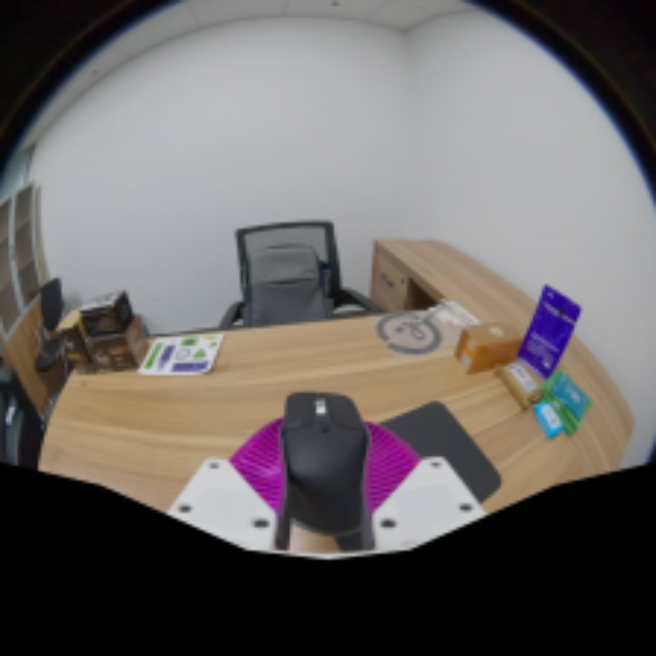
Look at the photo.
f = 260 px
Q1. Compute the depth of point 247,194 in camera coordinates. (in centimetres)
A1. Its depth is about 135.4 cm.

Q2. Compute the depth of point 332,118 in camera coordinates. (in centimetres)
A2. Its depth is about 116.8 cm.

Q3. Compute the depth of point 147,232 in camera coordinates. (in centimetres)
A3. Its depth is about 130.8 cm.

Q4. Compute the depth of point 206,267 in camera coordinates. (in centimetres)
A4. Its depth is about 155.6 cm.

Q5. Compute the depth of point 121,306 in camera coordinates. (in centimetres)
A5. Its depth is about 41.1 cm.

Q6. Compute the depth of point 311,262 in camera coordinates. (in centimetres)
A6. Its depth is about 97.0 cm.

